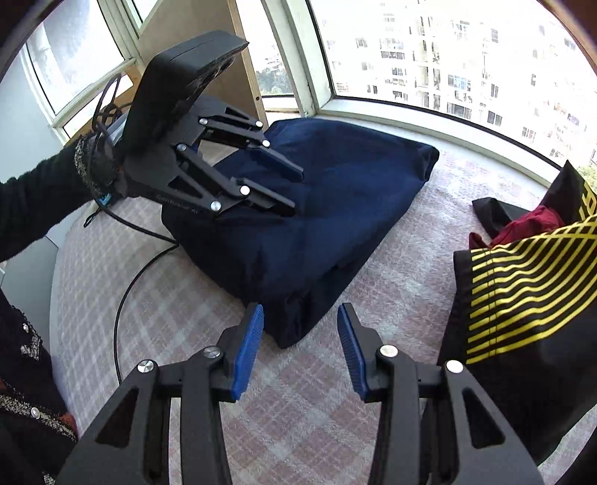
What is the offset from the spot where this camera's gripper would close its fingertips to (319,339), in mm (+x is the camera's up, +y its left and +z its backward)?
(-29, -14, -27)

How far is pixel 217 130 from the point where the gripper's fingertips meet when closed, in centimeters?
14.4

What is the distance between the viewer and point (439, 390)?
0.056m

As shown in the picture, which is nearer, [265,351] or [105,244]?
[265,351]

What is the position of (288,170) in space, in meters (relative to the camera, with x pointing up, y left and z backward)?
(0.068, 0.008, -0.193)

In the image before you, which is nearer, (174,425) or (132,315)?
(174,425)

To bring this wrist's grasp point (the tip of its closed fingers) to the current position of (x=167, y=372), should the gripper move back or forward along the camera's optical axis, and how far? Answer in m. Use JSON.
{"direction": "back", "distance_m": 0.064}

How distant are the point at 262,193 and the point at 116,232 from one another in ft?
1.261

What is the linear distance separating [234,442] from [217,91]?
1.805ft

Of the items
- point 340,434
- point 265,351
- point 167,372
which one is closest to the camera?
point 167,372

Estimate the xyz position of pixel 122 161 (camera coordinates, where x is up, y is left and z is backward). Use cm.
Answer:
(6.4, 12.9, -12.3)

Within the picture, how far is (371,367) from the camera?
0.069 meters

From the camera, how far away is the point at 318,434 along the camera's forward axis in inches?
4.52

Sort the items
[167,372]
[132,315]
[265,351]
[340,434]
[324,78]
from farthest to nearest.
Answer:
[324,78] → [132,315] → [265,351] → [340,434] → [167,372]

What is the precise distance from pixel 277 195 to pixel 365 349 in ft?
0.403

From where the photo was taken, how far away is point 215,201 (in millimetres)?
138

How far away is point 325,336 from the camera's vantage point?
0.156m

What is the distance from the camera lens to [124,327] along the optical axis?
0.688 ft

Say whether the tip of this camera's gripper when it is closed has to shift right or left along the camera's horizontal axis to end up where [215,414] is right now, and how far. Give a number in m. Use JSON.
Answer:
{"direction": "left", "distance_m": 0.024}

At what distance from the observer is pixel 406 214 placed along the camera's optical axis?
0.659ft

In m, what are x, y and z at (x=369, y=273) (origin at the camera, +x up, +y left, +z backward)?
(-0.019, -0.057, -0.177)

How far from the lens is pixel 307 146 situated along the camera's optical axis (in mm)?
243

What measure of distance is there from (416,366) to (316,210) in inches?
5.91

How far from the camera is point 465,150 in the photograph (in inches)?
9.36

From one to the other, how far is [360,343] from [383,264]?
4.28 inches

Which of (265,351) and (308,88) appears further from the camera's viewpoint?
(308,88)

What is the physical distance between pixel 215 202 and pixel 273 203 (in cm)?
4.6
